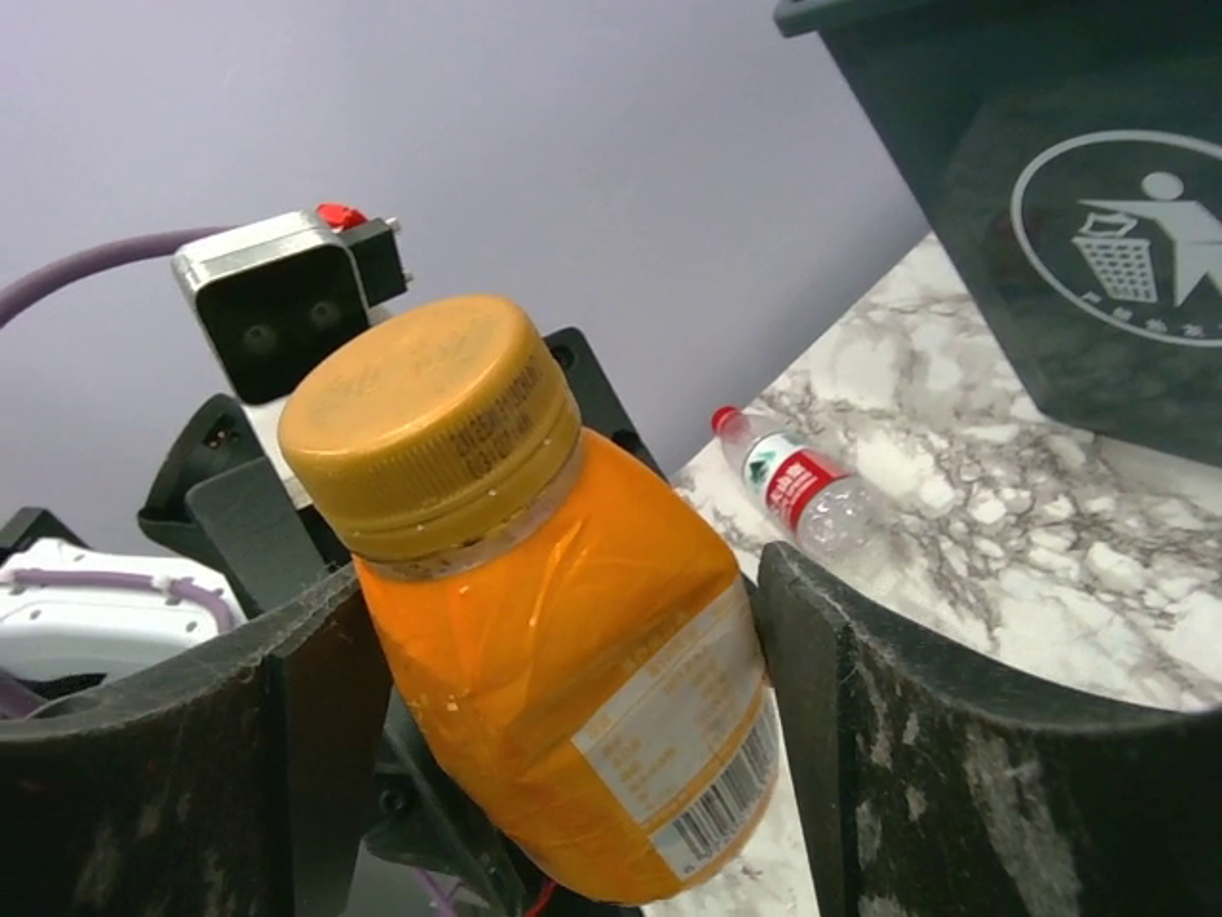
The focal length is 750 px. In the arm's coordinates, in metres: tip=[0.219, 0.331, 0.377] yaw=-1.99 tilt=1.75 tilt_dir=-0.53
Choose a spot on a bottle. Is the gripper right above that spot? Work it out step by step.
Bottle: pixel (562, 612)
Spot straight below the gripper: below the image
Gap right in the image ≈ 0.017 m
Gap up in the image ≈ -0.040 m (as if seen from straight overhead; perspective puts the point's pixel above the landing spot)
Image right, in the arm's axes = (cos(yaw), sin(yaw)) = (cos(-1.99), sin(-1.99)) = (-0.407, -0.913)
Image up, in the arm's axes = (-sin(yaw), cos(yaw)) = (0.913, -0.407)
Move = gap right × image right + gap up × image up = 0.017 × (-0.407, -0.913) + (-0.040) × (0.913, -0.407) = (-0.043, 0.001) m
Target = tip + move = (0.219, 0.331) + (-0.043, 0.001) = (0.176, 0.332) m
Distance to move = √((-0.043)² + 0.001²) = 0.043 m
Lined up (within 0.02 m)? 0.043 ≥ 0.02, so no
